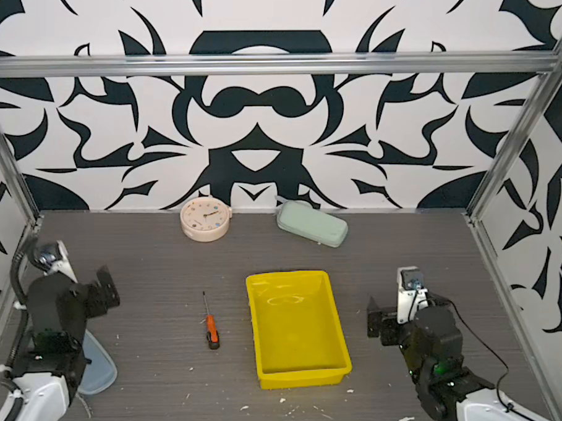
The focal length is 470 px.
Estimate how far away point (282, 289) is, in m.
1.067
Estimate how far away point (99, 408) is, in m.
0.905
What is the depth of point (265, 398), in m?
0.915
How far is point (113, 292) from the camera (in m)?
0.797
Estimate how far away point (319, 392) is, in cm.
91.9
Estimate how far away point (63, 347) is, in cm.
66.1
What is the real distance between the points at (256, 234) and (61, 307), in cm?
65.2
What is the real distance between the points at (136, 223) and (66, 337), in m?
0.610
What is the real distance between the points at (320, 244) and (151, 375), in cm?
52.3
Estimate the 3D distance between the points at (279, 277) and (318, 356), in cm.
18.6
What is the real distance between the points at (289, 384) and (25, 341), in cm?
49.6
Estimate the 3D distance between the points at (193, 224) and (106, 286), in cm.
42.2
